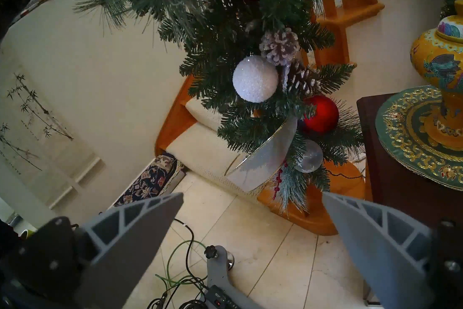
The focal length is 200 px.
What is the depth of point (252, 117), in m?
0.415
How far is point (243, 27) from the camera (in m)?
0.249
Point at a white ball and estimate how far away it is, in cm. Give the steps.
Pixel: (255, 79)
Opposite edges: (237, 65), (273, 93)
Span in pixels = sqrt((273 - 237)^2 + (93 - 65)^2) = 46 px
Actual span ≈ 6.6 cm
Depth = focal length * actual span / span in pixels = 200 * 6.6 / 46 = 28.7 cm
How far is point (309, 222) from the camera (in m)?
0.828
